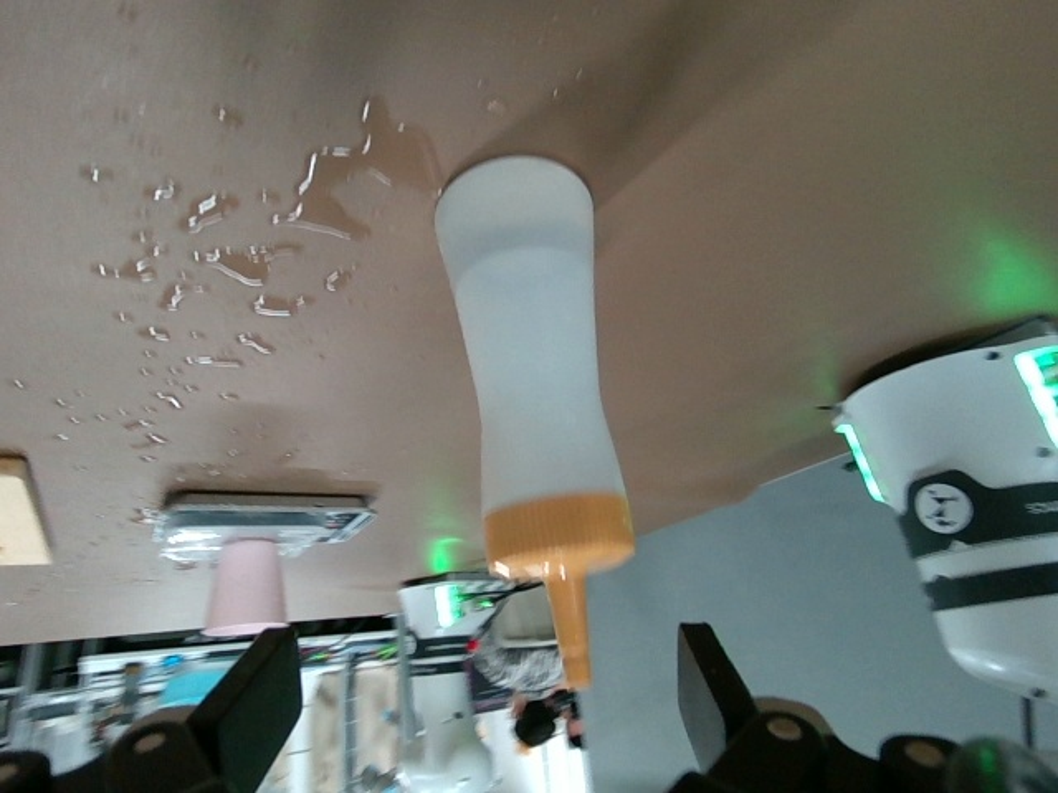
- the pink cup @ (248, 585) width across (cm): 6.5
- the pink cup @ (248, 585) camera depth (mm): 611
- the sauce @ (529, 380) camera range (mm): 203
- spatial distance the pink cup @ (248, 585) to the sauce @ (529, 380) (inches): 20.6
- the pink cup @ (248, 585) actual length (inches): 3.6
